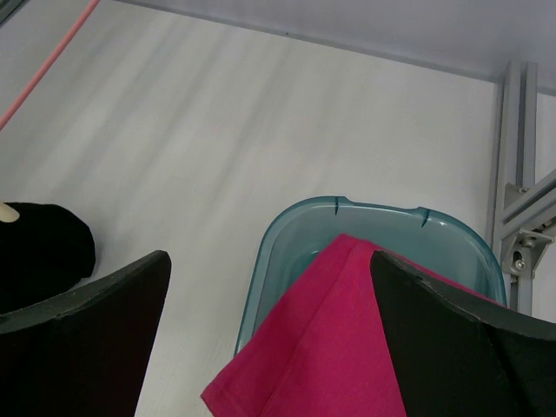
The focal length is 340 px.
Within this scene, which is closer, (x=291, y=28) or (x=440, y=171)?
(x=440, y=171)

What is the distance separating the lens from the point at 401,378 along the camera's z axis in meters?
0.114

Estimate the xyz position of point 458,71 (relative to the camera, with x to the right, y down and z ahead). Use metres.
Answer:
(0.309, -0.239, 0.577)

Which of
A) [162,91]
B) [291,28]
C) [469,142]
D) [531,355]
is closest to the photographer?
[531,355]

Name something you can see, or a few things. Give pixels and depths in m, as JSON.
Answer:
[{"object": "magenta cloth", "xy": [321, 347], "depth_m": 0.350}, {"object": "teal basin", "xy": [347, 208], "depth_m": 0.383}]

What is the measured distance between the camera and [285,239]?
0.391 metres

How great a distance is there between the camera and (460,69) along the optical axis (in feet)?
1.897

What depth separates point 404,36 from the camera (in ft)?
1.896

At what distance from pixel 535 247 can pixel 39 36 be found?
0.904 m

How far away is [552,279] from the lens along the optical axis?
16.36 inches

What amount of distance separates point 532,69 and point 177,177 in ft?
1.871

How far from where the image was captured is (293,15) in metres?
0.617

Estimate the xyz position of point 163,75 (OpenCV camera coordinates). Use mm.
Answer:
(-204, -244, 605)

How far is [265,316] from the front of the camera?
0.355m

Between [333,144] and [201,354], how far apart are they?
343 mm

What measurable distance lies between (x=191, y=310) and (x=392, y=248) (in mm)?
257

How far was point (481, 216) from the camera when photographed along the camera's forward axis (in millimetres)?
457

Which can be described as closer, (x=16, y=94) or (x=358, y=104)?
(x=358, y=104)
